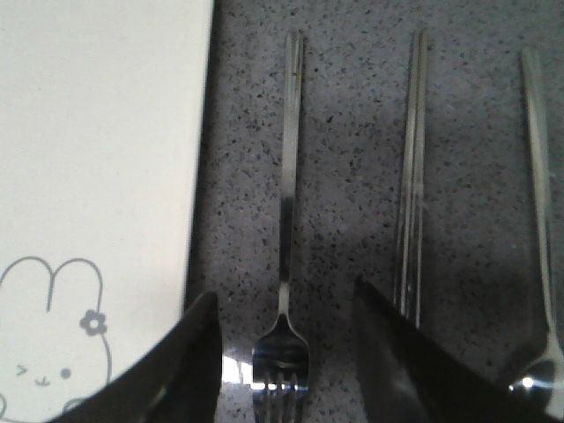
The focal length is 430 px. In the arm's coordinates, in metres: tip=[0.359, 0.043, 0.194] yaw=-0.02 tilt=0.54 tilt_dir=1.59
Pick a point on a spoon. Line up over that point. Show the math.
Spoon: at (539, 383)
Spot straight below the gripper: (294, 304)
Gap right in the picture ≈ 0.105 m
Gap up in the picture ≈ -0.035 m
Picture right, in the arm's axes = (cos(yaw), sin(yaw)) = (cos(-0.02), sin(-0.02)) = (1.000, -0.020)
Picture up, in the arm's axes = (-sin(yaw), cos(yaw)) = (0.020, 1.000)
Move = gap right * picture right + gap up * picture up = 0.105 * (1.000, -0.020) + (-0.035) * (0.020, 1.000) = (0.104, -0.037) m
Target = tip + move = (0.359, 0.043) + (0.104, -0.037) = (0.463, 0.006) m
Distance to move = sqrt(0.104^2 + (-0.037)^2) = 0.110 m
Already lined up (within 0.02 m)? 0.110 >= 0.02, so no
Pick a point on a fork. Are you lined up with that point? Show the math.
Fork: at (280, 352)
Spot straight below the gripper: (294, 304)
Gap right in the picture ≈ -0.006 m
Gap up in the picture ≈ -0.018 m
Picture right, in the arm's axes = (cos(yaw), sin(yaw)) = (cos(-0.02), sin(-0.02)) = (1.000, -0.020)
Picture up, in the arm's axes = (-sin(yaw), cos(yaw)) = (0.020, 1.000)
Move = gap right * picture right + gap up * picture up = -0.006 * (1.000, -0.020) + (-0.018) * (0.020, 1.000) = (-0.006, -0.018) m
Target = tip + move = (0.359, 0.043) + (-0.006, -0.018) = (0.353, 0.025) m
Distance to move = sqrt((-0.006)^2 + (-0.018)^2) = 0.019 m
Lined up (within 0.02 m)? 0.019 < 0.02, so yes
